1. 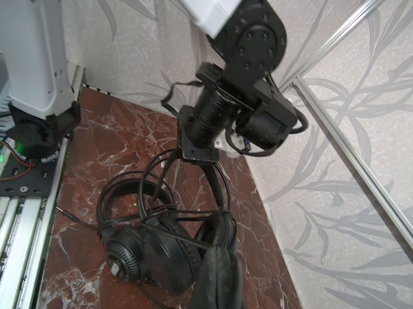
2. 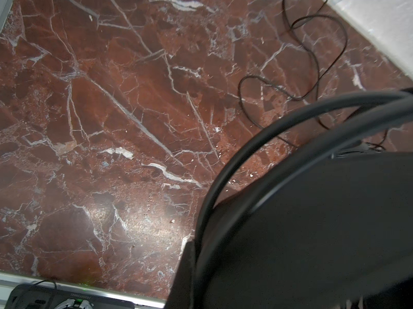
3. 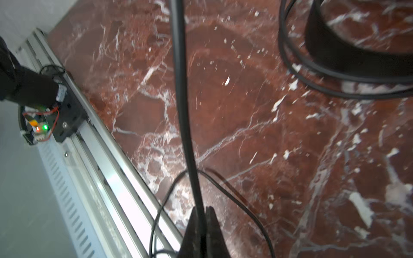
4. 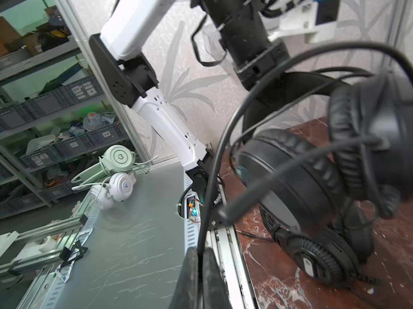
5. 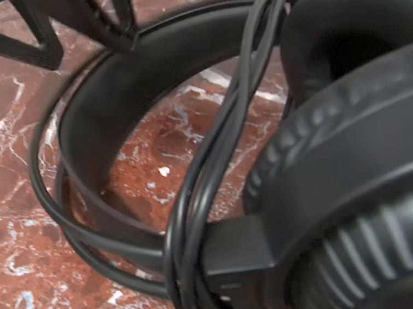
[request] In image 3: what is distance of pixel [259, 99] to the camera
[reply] 19.0 centimeters.
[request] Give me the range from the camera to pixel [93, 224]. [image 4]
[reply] 58.7 centimeters.
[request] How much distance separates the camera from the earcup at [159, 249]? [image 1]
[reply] 23.9 centimeters.
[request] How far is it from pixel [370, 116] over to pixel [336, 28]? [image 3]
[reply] 11.3 centimeters.
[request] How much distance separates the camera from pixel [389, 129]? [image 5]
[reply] 9.7 centimeters.
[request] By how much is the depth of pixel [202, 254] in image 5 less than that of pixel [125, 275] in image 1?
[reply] 19.6 centimeters.
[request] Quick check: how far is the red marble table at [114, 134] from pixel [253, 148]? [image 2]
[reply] 29.2 centimeters.
